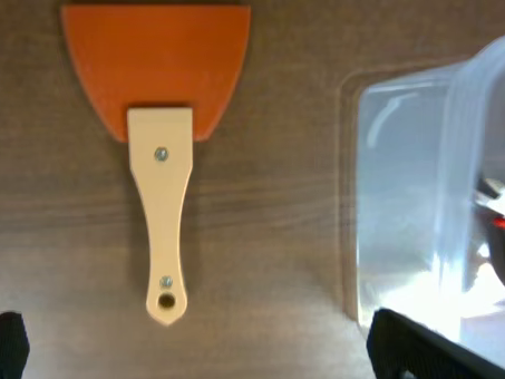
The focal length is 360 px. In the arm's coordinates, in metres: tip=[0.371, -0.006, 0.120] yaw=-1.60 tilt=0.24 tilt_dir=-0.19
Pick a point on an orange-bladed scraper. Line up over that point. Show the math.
Orange-bladed scraper: pixel (158, 54)
Spot straight below the gripper: (190, 210)
Error right in the picture ≈ -0.017 m
Error up in the picture ≈ 0.088 m
Picture right, in the arm's axes = (cos(yaw), sin(yaw)) = (cos(-1.60), sin(-1.60)) = (-0.029, -1.000)
Picture up, in the arm's axes = (-sin(yaw), cos(yaw)) = (1.000, -0.029)
Move = error right × picture right + error up × picture up = -0.017 × (-0.029, -1.000) + 0.088 × (1.000, -0.029) = (0.088, 0.014) m
Goal = tip + move = (0.371, -0.006) + (0.088, 0.014) = (0.459, 0.008) m
Length of the move = √(0.088² + 0.014²) = 0.089 m
Lined up to begin with (within 0.02 m)? 0.089 ≥ 0.02, so no
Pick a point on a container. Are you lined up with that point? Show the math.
Container: pixel (453, 128)
Spot straight below the gripper: (190, 210)
Error right in the picture ≈ 0.159 m
Error up in the picture ≈ 0.051 m
Picture right, in the arm's axes = (cos(yaw), sin(yaw)) = (cos(-1.60), sin(-1.60)) = (-0.029, -1.000)
Picture up, in the arm's axes = (-sin(yaw), cos(yaw)) = (1.000, -0.029)
Move = error right × picture right + error up × picture up = 0.159 × (-0.029, -1.000) + 0.051 × (1.000, -0.029) = (0.046, -0.160) m
Goal = tip + move = (0.371, -0.006) + (0.046, -0.160) = (0.417, -0.166) m
Length of the move = √(0.046² + (-0.160)²) = 0.166 m
Lined up (within 0.02 m)? 0.166 ≥ 0.02, so no
